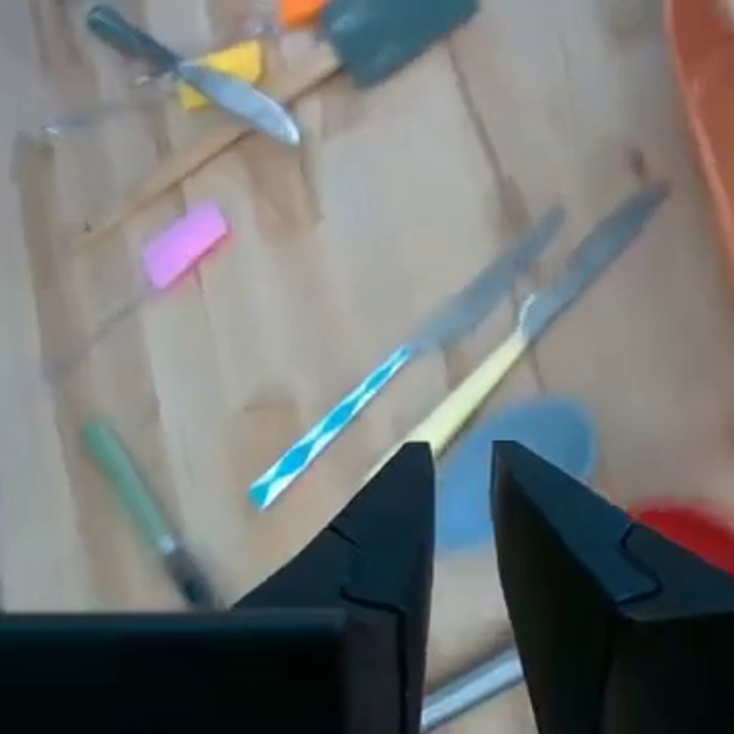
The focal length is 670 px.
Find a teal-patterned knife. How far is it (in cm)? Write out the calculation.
Pixel: (465, 308)
Edges: (251, 499), (561, 225)
Size in the image = √((561 - 251)² + (499 - 225)²) = 414 px
Actual size ≈ 22.4 cm
Depth = focal length × actual size / size in the image = 670 × 22.4 / 414 = 36.3 cm
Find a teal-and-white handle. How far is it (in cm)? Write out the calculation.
Pixel: (294, 461)
Edges: (252, 503), (408, 347)
Size in the image = √((408 - 252)² + (503 - 347)²) = 221 px
Actual size ≈ 12.2 cm
Depth = focal length × actual size / size in the image = 670 × 12.2 / 221 = 37.0 cm
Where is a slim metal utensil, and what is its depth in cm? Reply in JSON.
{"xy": [231, 92], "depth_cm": 41.3}
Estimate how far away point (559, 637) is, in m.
0.077
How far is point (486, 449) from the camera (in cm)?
33.0
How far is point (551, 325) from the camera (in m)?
0.344
